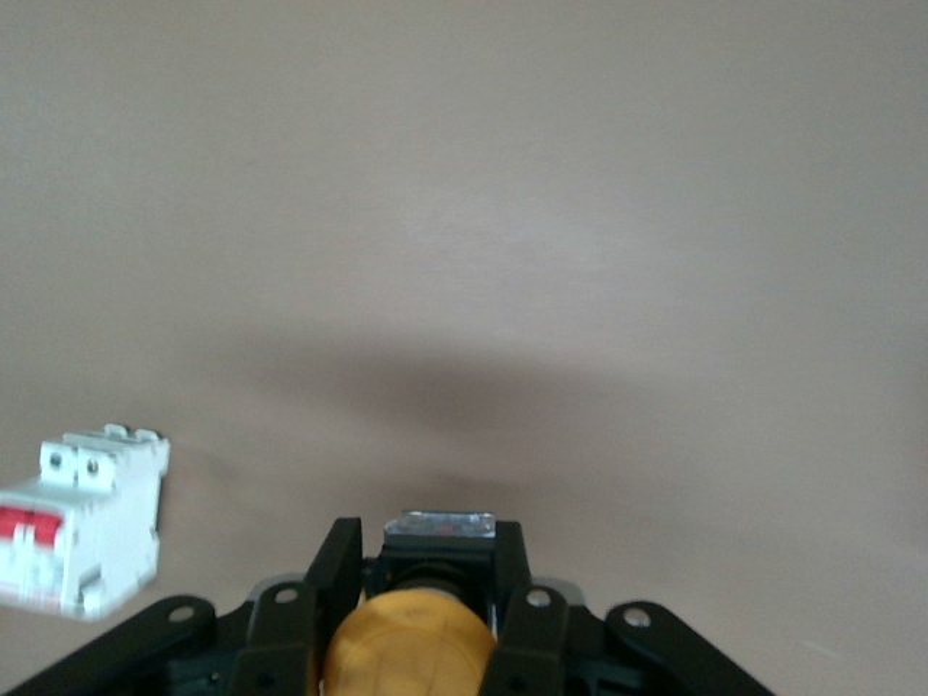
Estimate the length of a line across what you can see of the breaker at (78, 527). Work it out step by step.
Actual size ≈ 8.1 cm
Edge pixels: (69, 616), (89, 433)
Size in the image = √((89 - 69)² + (616 - 433)²) = 184 px
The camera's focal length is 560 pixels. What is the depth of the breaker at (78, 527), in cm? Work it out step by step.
Depth = focal length · actual size / size in the image = 560 · 8.1 / 184 = 24.7 cm
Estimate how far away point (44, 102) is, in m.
0.281
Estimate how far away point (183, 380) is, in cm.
28.9
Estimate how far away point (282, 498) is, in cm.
29.2
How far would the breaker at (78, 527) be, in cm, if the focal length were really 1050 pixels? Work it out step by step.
Depth = focal length · actual size / size in the image = 1050 · 8.1 / 184 = 46.2 cm
